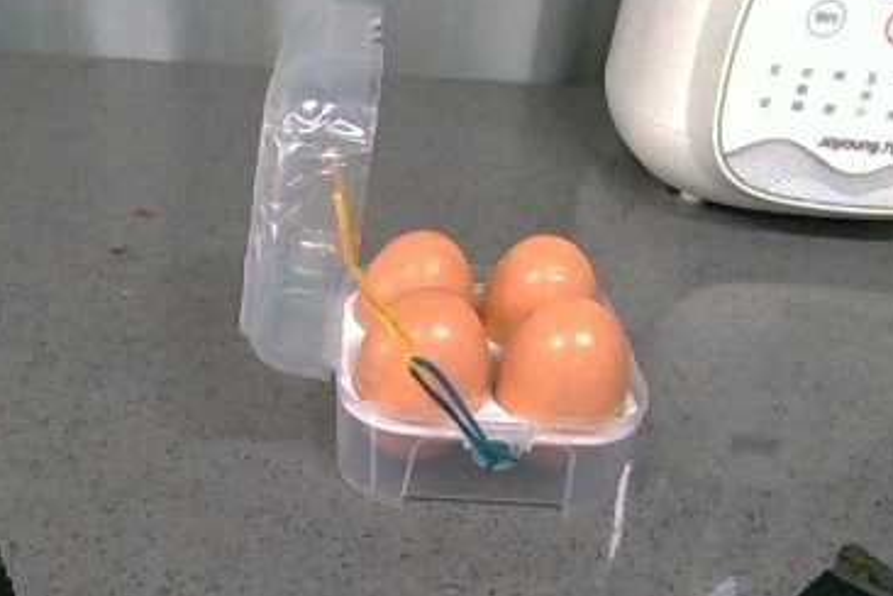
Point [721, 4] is 11.3 cm above the table.
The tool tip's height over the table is 13.4 cm.
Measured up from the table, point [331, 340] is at 5.4 cm.
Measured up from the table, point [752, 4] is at 11.7 cm.
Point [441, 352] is 5.2 cm above the table.
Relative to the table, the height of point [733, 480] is 0.0 cm.
